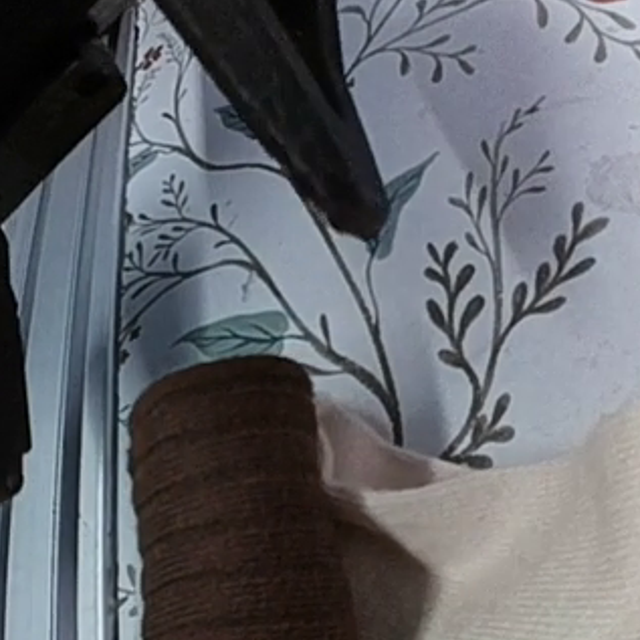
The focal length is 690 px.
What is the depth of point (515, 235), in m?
0.123
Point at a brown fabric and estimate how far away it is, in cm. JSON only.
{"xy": [249, 614], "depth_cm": 8.6}
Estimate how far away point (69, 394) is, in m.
0.189
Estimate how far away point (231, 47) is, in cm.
7.6
